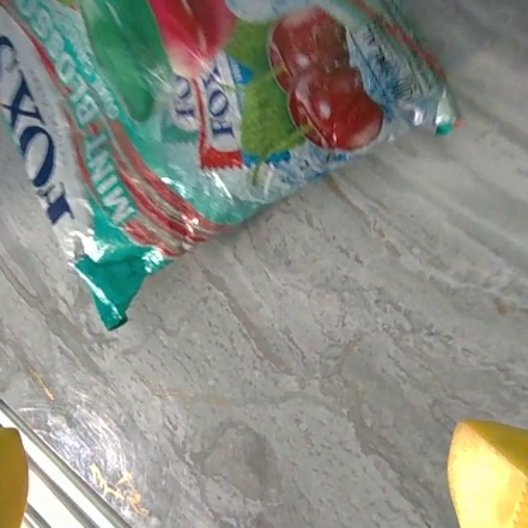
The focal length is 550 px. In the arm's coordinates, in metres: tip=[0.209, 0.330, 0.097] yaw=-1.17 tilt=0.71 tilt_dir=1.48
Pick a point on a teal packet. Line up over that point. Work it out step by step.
Teal packet: pixel (203, 88)
Going straight down, the gripper lands at: (403, 336)
Error right in the image: about -0.042 m
Error up in the image: about 0.069 m
Image right, in the arm's axes = (cos(yaw), sin(yaw)) = (cos(-1.17), sin(-1.17)) = (0.390, -0.921)
Image up, in the arm's axes = (-sin(yaw), cos(yaw)) = (0.921, 0.390)
Move = error right * image right + error up * image up = -0.042 * (0.390, -0.921) + 0.069 * (0.921, 0.390) = (0.047, 0.066) m
Target = tip + move = (0.209, 0.330) + (0.047, 0.066) = (0.256, 0.396) m
Distance to move = sqrt(0.047^2 + 0.066^2) = 0.081 m
Already lined up (within 0.02 m)? 0.081 >= 0.02, so no
